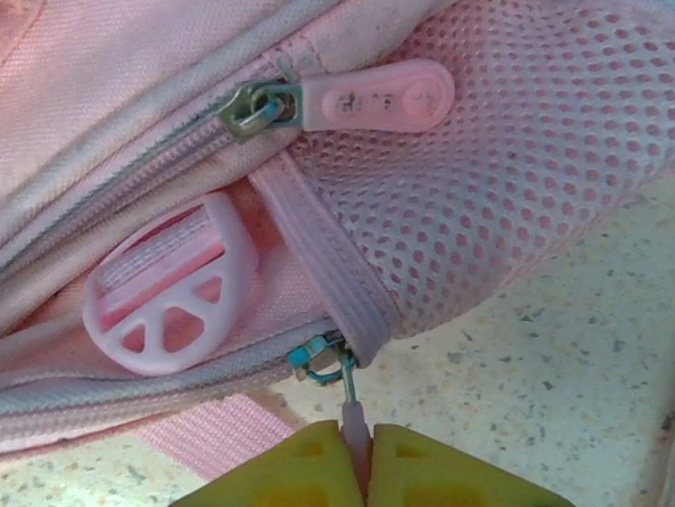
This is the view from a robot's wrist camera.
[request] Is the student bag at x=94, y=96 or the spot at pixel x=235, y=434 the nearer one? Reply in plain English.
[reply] Measured from the camera, the closer of the student bag at x=94, y=96 and the spot at pixel x=235, y=434 is the student bag at x=94, y=96.
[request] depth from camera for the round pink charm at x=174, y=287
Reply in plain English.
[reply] Measured from the camera, the round pink charm at x=174, y=287 is 0.098 m away.
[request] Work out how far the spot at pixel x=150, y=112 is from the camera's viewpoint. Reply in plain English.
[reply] The spot at pixel x=150, y=112 sits 0.093 m from the camera.
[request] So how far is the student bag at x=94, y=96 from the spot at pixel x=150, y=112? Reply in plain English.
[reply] The real-world distance between the student bag at x=94, y=96 and the spot at pixel x=150, y=112 is approximately 0.011 m.
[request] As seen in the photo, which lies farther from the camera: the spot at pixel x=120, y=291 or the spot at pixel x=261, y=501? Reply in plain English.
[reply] Comparing how far the spot at pixel x=120, y=291 and the spot at pixel x=261, y=501 are from the camera, the farther is the spot at pixel x=120, y=291.
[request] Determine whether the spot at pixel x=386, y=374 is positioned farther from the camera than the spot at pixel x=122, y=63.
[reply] Yes.
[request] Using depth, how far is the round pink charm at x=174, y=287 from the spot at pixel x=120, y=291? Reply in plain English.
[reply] The actual distance between the round pink charm at x=174, y=287 and the spot at pixel x=120, y=291 is close to 0.010 m.
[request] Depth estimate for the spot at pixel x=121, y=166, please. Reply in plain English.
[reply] The z-distance from the camera to the spot at pixel x=121, y=166 is 0.095 m.
